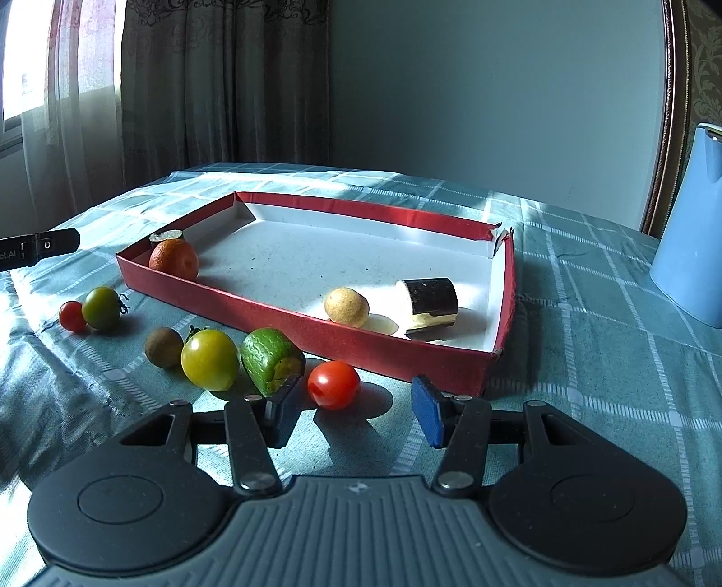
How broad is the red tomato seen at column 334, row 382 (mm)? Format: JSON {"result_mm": 25}
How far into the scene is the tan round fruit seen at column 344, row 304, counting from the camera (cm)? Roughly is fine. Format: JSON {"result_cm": 21}
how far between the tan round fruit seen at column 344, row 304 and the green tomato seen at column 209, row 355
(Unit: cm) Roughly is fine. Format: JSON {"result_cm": 9}
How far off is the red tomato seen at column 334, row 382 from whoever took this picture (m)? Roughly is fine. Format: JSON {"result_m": 0.16}
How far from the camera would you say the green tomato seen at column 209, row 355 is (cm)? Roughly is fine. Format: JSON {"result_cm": 17}
